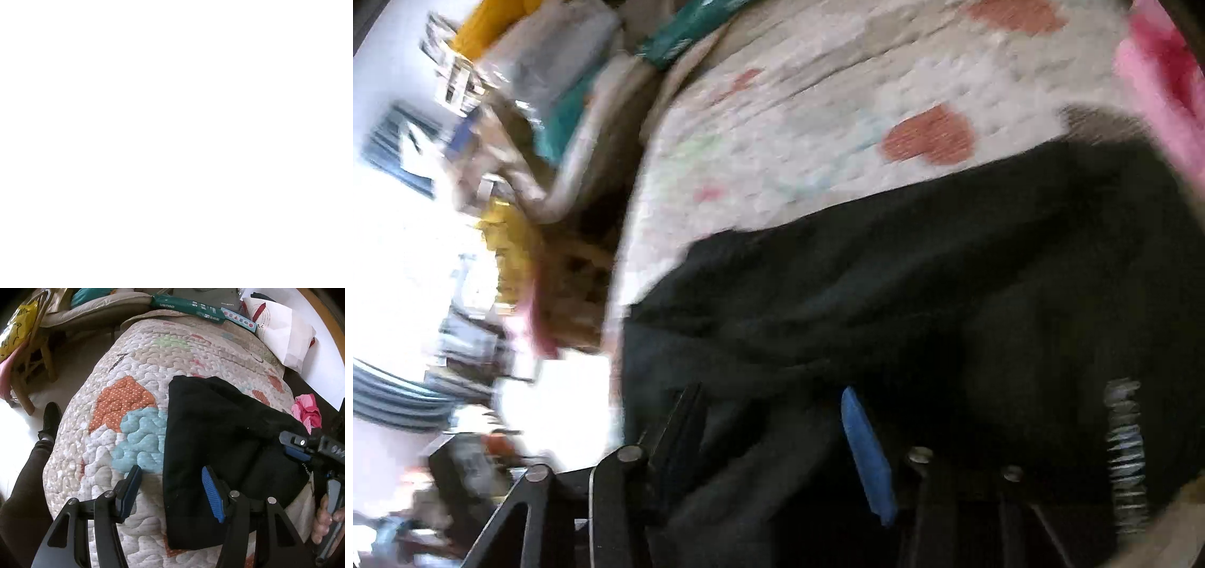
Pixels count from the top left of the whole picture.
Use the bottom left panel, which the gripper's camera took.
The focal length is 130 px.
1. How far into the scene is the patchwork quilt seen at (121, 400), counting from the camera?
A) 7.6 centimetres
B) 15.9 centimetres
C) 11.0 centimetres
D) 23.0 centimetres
B
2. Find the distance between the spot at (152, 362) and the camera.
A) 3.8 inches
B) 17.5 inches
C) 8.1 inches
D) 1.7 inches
C
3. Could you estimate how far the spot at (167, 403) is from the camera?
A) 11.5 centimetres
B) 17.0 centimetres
B
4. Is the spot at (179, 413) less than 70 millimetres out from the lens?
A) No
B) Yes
A
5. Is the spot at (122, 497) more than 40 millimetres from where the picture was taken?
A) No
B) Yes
B
